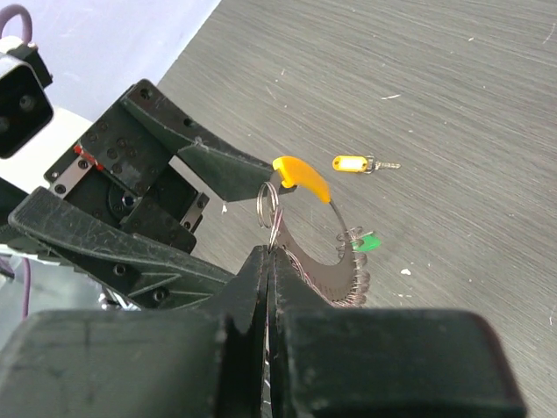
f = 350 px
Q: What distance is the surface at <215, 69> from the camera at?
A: approx. 63.6 cm
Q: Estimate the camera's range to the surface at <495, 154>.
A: approx. 40.7 cm
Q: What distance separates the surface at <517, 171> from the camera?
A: approx. 39.2 cm
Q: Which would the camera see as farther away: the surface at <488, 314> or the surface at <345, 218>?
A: the surface at <345, 218>
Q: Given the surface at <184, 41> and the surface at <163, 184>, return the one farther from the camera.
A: the surface at <184, 41>
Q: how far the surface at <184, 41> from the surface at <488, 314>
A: approx. 70.0 cm
